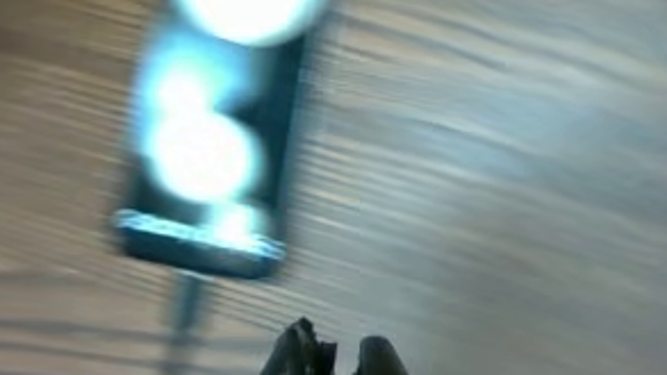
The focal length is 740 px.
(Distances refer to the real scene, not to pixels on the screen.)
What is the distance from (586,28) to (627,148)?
4.6cm

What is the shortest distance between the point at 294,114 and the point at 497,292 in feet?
0.327

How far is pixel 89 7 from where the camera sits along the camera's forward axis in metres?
0.302

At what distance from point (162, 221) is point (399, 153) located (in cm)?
9.6

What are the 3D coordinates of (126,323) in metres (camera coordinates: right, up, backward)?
(-0.080, -0.052, -0.297)

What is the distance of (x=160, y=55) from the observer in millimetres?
294

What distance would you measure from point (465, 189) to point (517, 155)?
0.023 meters

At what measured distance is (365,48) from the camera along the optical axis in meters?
0.280

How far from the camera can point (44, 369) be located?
30.4cm

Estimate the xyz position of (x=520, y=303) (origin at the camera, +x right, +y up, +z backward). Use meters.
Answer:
(0.067, -0.041, -0.269)

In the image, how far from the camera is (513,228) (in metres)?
0.269

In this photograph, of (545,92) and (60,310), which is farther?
(60,310)

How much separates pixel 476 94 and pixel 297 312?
4.16 inches

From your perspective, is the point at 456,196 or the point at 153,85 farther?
the point at 153,85

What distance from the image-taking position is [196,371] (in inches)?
11.48

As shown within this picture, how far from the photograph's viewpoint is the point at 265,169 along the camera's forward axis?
0.932 ft

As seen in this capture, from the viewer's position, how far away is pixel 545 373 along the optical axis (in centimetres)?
26.7

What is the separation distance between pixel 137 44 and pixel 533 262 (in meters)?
0.176

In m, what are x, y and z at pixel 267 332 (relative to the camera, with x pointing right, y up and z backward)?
(-0.024, -0.054, -0.286)

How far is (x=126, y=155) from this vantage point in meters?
0.298
